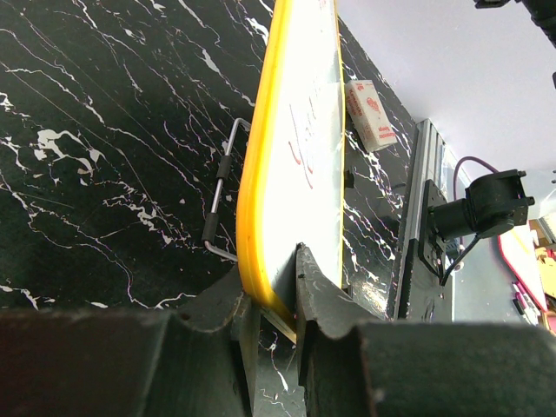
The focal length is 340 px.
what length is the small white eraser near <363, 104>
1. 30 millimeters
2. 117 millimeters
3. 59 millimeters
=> 2
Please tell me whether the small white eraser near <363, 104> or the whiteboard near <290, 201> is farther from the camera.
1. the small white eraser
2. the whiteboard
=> 1
